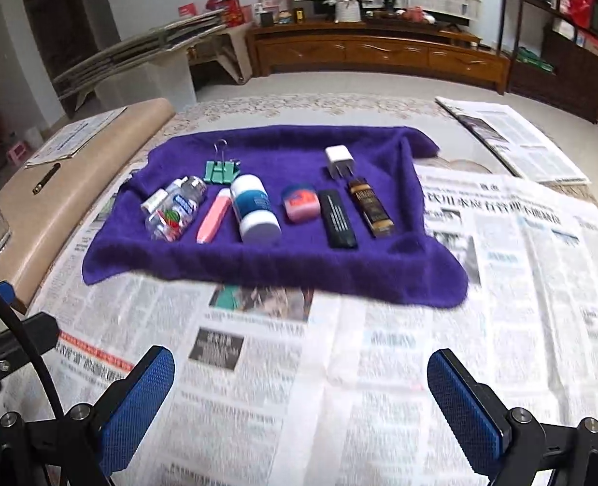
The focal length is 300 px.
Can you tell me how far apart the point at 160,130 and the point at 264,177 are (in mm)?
336

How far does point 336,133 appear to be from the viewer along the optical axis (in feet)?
1.167

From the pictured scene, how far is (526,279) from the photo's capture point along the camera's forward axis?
222 mm

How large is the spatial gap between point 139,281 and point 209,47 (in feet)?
6.945

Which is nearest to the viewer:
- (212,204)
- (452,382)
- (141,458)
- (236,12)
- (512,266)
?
(452,382)

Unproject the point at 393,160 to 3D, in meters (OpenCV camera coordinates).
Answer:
(0.109, -0.098, 0.326)

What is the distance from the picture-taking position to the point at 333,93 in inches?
20.76

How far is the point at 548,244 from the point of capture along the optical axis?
0.243m

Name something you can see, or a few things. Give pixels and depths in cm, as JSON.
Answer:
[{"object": "brown bar", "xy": [370, 207], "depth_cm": 28.3}, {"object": "black bar", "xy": [337, 219], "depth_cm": 27.6}, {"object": "green binder clip", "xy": [220, 169], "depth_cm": 35.0}, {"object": "small pink jar", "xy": [299, 202], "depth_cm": 28.6}, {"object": "purple towel", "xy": [276, 264], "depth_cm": 23.3}, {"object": "white charger", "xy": [338, 160], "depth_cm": 31.6}]

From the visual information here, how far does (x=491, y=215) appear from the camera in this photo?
28.0 cm

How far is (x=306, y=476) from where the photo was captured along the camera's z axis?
0.493ft

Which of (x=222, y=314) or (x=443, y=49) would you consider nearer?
(x=222, y=314)

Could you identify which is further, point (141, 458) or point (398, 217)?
point (398, 217)

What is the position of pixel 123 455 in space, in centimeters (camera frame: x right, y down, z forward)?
(-5.2, 6.0, 5.9)

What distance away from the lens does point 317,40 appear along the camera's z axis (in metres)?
1.672

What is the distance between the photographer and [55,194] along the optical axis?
0.357 m

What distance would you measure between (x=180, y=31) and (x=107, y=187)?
1.159 metres

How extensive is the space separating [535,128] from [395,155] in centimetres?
38.8
